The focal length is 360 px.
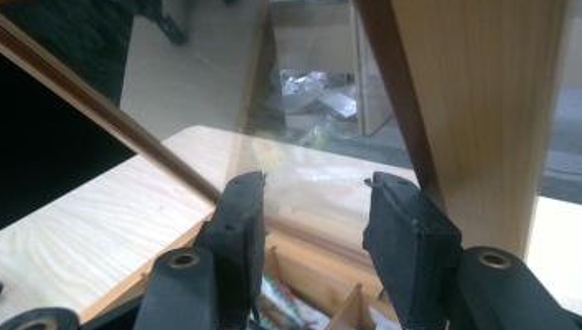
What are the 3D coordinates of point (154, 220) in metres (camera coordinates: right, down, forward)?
(-0.171, 0.069, 0.444)

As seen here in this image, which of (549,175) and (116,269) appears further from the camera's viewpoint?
(549,175)

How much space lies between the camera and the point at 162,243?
40.4 centimetres

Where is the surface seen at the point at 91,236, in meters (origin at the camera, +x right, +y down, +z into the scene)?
(-0.248, 0.089, 0.437)

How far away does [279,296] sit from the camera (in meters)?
0.224

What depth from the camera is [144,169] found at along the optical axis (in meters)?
0.565

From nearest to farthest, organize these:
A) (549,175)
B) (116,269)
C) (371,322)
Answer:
(371,322), (116,269), (549,175)

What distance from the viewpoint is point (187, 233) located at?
0.957 feet

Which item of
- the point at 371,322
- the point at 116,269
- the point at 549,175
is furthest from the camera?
the point at 549,175

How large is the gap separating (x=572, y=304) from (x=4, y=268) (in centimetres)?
56.9

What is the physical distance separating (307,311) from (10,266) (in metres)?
0.384

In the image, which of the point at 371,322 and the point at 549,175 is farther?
the point at 549,175

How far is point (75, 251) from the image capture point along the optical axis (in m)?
0.417

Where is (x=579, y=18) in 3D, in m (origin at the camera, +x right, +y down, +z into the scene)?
(0.911, -0.460, 1.154)

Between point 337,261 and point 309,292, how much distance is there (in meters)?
0.036

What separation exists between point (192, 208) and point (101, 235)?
114mm

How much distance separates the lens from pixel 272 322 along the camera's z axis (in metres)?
0.209

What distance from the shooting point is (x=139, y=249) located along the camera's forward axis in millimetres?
400

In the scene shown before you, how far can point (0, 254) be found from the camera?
43.4cm

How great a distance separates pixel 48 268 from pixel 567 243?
20.84 inches

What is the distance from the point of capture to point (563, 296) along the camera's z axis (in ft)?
0.894

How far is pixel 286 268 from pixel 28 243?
0.380 m
